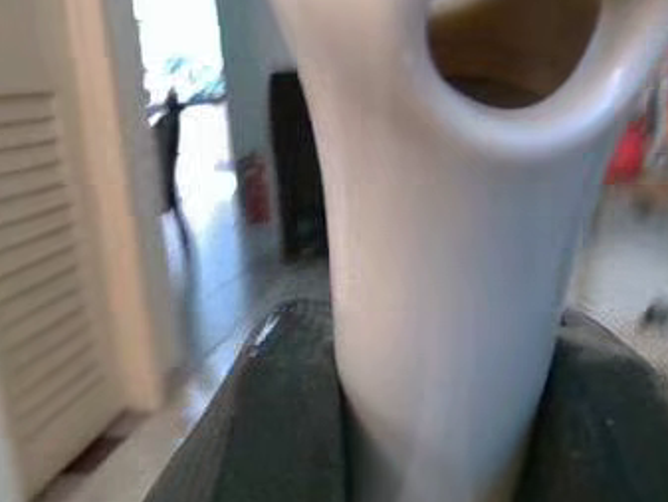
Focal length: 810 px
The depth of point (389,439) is 0.08 m.
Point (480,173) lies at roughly 0.06 m from the camera.
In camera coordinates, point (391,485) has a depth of 0.08 m.
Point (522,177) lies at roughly 0.06 m from the camera.
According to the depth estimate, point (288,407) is 0.07 m from the camera.
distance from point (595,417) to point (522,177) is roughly 0.02 m
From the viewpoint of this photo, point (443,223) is 0.06 m away.
